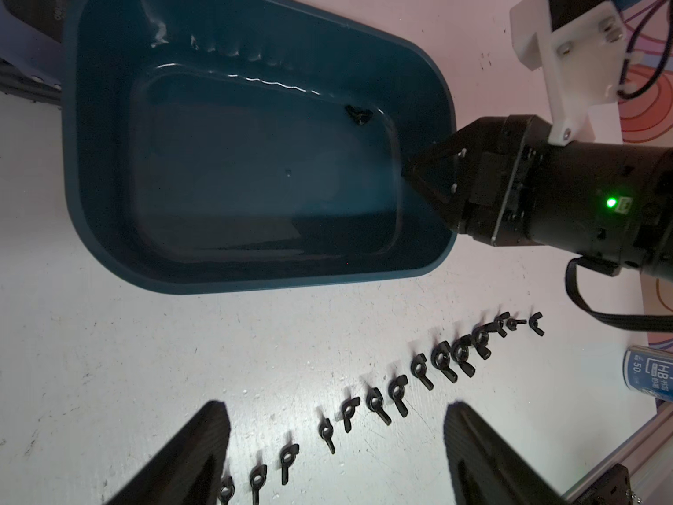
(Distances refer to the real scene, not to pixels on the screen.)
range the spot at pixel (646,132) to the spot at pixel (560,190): 56.6 cm.
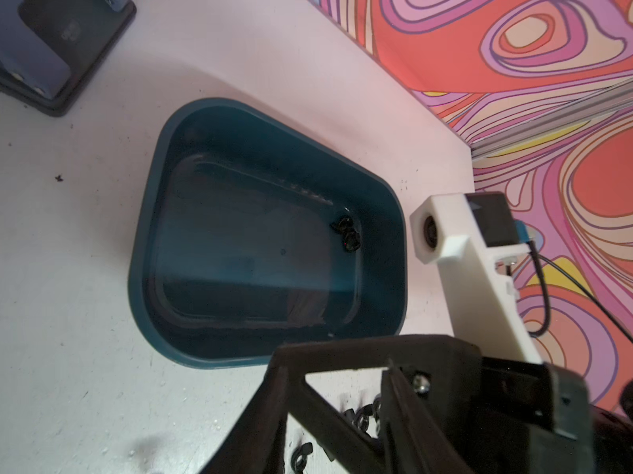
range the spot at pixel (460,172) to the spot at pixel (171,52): 57.4 cm.
